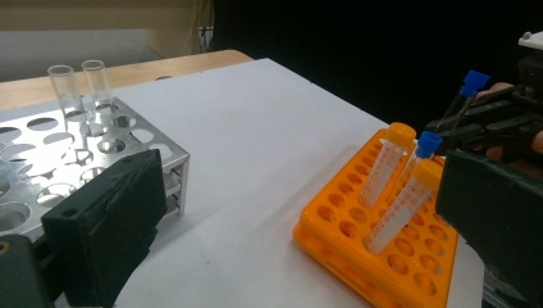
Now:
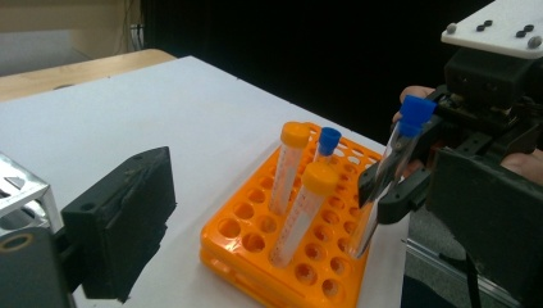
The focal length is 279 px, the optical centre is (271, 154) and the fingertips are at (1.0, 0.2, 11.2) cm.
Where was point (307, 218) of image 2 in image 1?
[408, 212]
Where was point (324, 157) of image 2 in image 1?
[420, 158]
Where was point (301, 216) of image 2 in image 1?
[401, 209]
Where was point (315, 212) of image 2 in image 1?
[417, 207]
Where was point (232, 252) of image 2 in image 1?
[330, 233]
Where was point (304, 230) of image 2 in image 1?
[402, 223]
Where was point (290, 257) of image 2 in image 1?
[383, 246]
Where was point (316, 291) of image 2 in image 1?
[409, 281]
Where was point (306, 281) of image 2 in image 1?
[396, 271]
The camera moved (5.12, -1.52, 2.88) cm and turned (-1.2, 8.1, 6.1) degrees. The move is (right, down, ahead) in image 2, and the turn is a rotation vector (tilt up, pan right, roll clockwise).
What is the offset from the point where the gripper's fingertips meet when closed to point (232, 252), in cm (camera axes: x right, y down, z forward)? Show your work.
In image 1: (330, 233)
Lens distortion: small
With the camera's turn undone = (330, 233) rotated by (1.2, -8.1, -6.1) degrees = (297, 221)
Disparity in x = 297 - 232 = 65 px
Pixels from centre = 297 - 271 = 26 px
Depth = (focal length * move right - pixels from centre * move ahead) / disparity = (279 * 5.12 - 26 * 2.88) / 65 = (1428.48 - 74.88) / 65 = 1353.6 / 65 = 20.8 cm
Right of the camera = (x - centre x) * depth / focal length = (232 - 271) * 20.8 / 279 = -2.9 cm
Down from the camera = (y - centre y) * depth / focal length = (252 - 154) * 20.8 / 279 = 7.3 cm
Offset = (right, down, depth) - fingertips = (-2.9, 7.3, 20.8) - (1.0, 0.2, 11.2) = (-3.9, 7.1, 9.6) cm
Between the fingers? no
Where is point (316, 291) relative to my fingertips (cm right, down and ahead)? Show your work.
In image 1: (409, 281)
Lens distortion: small
With the camera's turn undone = (409, 281) rotated by (1.2, -8.1, -6.1) degrees = (373, 255)
Disparity in x = 373 - 316 = 57 px
Pixels from centre = 373 - 271 = 102 px
Depth = (focal length * move right - pixels from centre * move ahead) / disparity = (279 * 5.12 - 102 * 2.88) / 57 = (1428.48 - 293.76) / 57 = 1134.72 / 57 = 19.9 cm
Right of the camera = (x - centre x) * depth / focal length = (316 - 271) * 19.9 / 279 = 3.2 cm
Down from the camera = (y - centre y) * depth / focal length = (291 - 154) * 19.9 / 279 = 9.8 cm
Offset = (right, down, depth) - fingertips = (3.2, 9.8, 19.9) - (1.0, 0.2, 11.2) = (2.2, 9.6, 8.7) cm
Between the fingers? no
